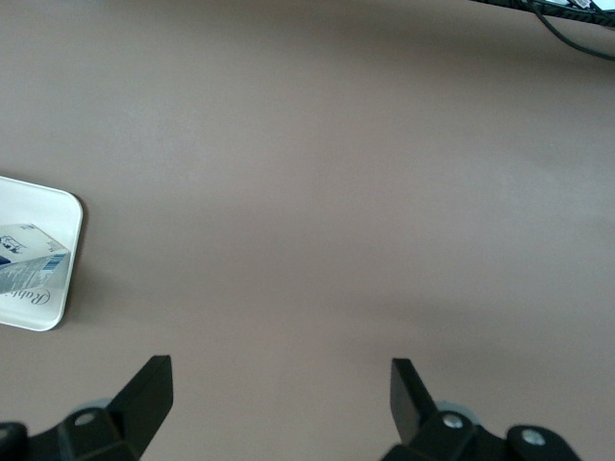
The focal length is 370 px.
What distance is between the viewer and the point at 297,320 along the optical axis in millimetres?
580

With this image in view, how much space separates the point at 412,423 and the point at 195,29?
1.964 ft

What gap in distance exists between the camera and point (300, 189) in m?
0.57

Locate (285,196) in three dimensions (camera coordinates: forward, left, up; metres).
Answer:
(0.567, 0.037, 0.054)

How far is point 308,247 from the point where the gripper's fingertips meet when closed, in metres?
0.41

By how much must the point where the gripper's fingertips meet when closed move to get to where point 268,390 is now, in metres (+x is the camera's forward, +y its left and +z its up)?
(0.424, 0.055, -0.192)

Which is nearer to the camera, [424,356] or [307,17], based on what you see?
[307,17]

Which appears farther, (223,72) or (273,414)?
(273,414)

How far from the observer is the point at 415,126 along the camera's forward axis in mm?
562

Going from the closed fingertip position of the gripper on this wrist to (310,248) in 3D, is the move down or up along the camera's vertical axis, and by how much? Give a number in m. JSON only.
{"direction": "up", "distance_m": 0.035}

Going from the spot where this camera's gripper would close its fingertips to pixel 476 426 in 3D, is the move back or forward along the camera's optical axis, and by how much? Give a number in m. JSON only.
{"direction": "back", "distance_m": 0.060}

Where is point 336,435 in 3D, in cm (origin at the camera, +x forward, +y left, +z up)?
(59.4, -4.3, -32.7)

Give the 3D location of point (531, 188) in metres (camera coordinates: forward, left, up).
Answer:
(0.571, -0.343, 0.067)

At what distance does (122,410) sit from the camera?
113 millimetres

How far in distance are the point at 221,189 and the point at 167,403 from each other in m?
0.45

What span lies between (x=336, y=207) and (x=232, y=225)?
0.16 meters

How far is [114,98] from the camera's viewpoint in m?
0.55

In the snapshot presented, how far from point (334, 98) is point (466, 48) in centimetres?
21.2

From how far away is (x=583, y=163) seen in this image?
0.57 metres

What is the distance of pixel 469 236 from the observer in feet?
1.89

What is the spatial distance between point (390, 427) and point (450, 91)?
53.5cm

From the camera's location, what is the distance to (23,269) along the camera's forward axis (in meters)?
0.49

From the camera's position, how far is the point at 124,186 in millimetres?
563

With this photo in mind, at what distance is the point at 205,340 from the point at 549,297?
54.6 centimetres
